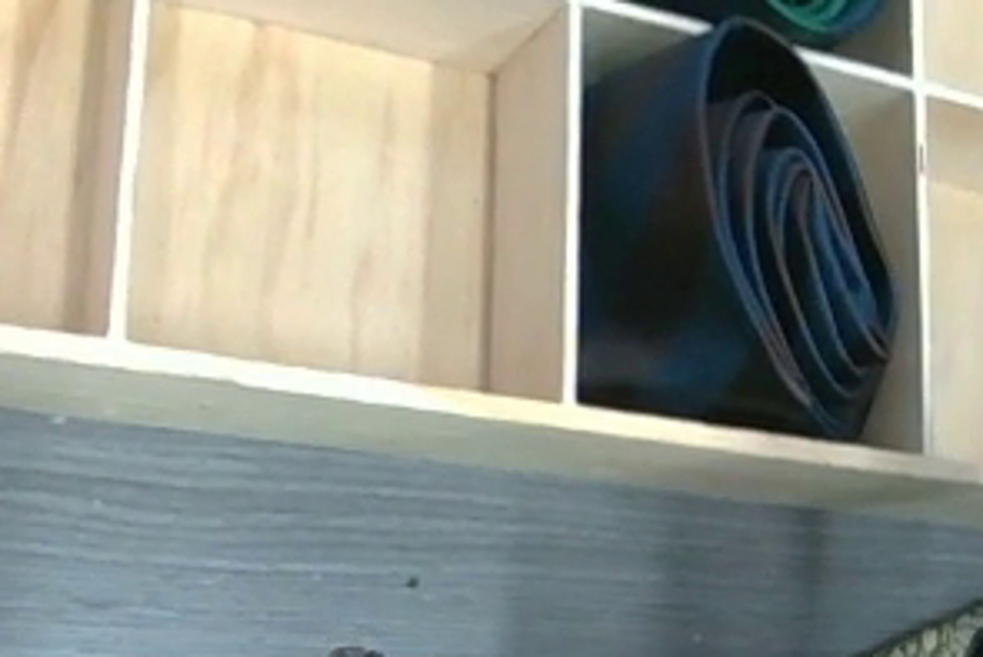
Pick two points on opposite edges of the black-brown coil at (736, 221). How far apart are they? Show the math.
Real span ≈ 9.7 cm
Edges: (736, 21), (736, 421)
Span in pixels = 421 − 21 = 400 px
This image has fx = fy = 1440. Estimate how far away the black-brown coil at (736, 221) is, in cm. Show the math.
Depth = focal length × real span ÷ span in pixels = 1440 × 9.7 ÷ 400 = 34.9 cm
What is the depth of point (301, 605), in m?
0.362
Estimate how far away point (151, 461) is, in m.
0.354
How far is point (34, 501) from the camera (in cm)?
34.2
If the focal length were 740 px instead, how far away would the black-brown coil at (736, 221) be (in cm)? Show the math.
Depth = focal length × real span ÷ span in pixels = 740 × 9.7 ÷ 400 = 17.9 cm
